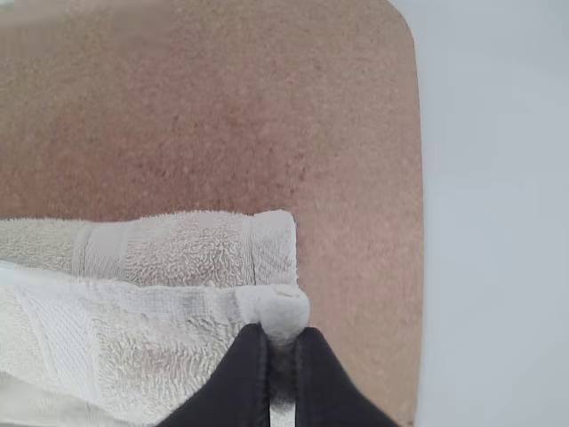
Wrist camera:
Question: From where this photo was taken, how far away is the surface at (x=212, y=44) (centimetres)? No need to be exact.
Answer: Approx. 23 centimetres.

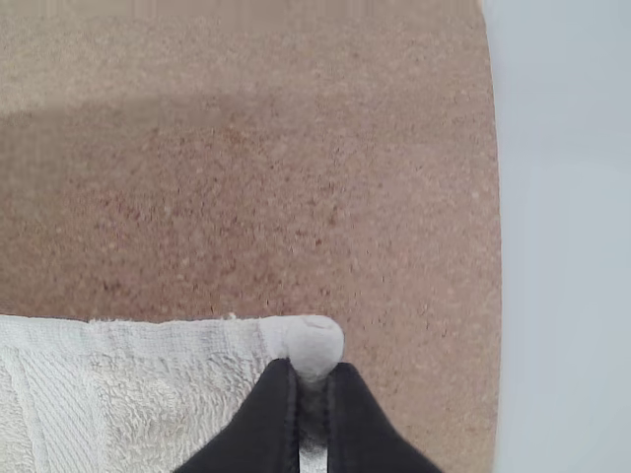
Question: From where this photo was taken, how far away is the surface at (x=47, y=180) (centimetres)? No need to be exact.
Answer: Approx. 17 centimetres.

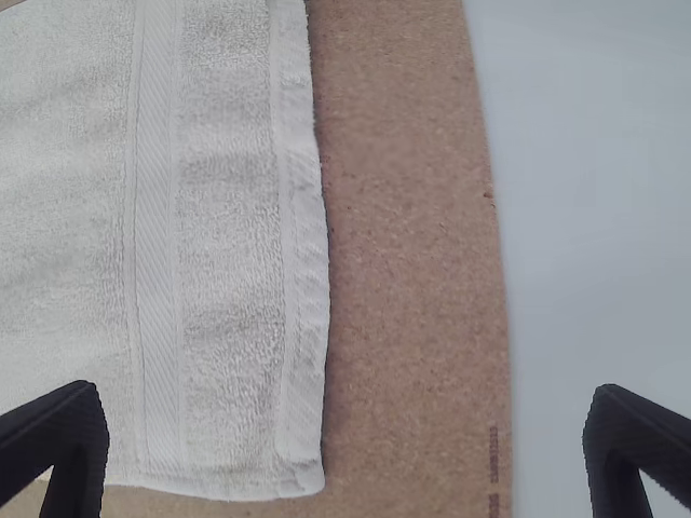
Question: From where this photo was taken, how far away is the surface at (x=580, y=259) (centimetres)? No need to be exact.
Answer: Approx. 24 centimetres.

